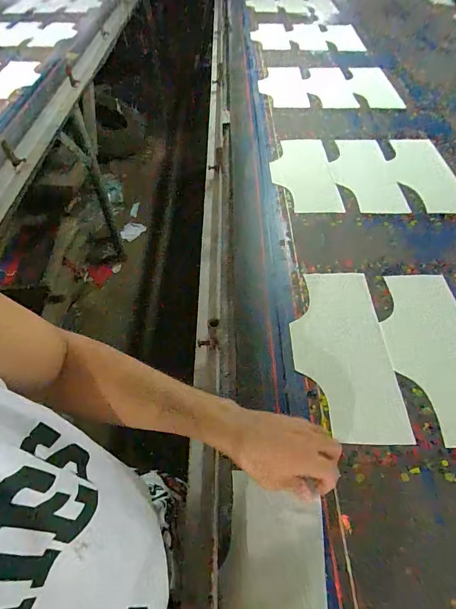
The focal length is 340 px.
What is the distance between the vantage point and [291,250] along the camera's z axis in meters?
0.69

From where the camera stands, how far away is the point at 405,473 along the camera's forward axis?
1.447ft

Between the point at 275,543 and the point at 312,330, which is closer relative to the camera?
the point at 275,543

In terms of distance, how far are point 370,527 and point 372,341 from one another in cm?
26.1

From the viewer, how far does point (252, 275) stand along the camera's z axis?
0.64m

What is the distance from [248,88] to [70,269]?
109.3 centimetres

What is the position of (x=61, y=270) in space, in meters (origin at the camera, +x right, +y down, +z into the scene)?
(-0.772, -0.159, 1.599)

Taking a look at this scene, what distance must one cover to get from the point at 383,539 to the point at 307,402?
17.5 cm

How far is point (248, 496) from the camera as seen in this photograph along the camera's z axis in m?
0.44

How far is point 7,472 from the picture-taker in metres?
0.19

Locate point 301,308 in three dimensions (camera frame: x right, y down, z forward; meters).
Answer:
(0.126, 0.007, 0.593)

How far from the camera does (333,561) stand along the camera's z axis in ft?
1.27

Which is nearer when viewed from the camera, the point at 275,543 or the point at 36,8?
the point at 275,543

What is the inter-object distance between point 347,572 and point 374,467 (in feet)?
0.40

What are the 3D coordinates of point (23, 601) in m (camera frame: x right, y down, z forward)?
(-0.120, 0.174, 0.202)

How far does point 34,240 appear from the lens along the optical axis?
155.4 cm

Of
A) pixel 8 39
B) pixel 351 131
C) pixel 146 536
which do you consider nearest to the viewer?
pixel 146 536

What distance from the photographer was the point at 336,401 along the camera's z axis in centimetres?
50.2

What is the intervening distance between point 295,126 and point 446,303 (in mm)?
670

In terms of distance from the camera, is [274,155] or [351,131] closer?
[274,155]

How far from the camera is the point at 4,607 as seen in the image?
0.19 metres

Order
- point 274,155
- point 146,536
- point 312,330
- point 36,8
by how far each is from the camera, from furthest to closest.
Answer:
point 36,8, point 274,155, point 312,330, point 146,536

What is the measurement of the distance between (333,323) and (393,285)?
15.5 centimetres
